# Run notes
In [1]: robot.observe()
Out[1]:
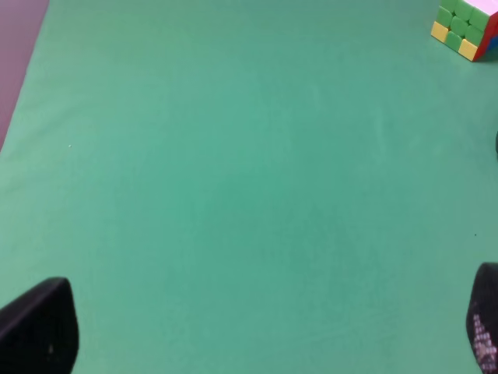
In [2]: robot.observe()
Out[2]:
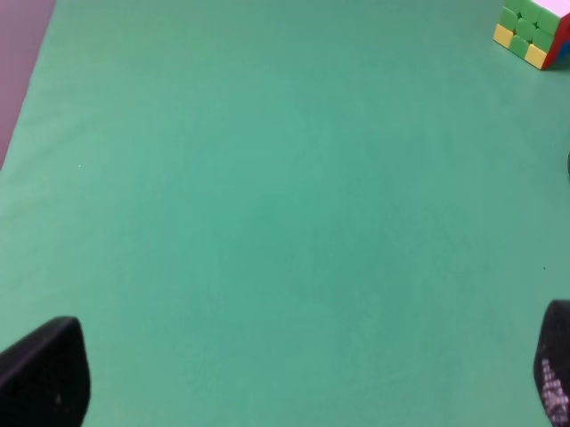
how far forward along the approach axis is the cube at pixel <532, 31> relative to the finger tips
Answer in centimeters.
about 37.4 centimeters
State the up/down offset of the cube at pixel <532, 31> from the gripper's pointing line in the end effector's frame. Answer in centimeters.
up 4.0 centimeters
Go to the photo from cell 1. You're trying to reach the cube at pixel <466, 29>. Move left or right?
right
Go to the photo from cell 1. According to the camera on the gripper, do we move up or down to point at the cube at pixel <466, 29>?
up
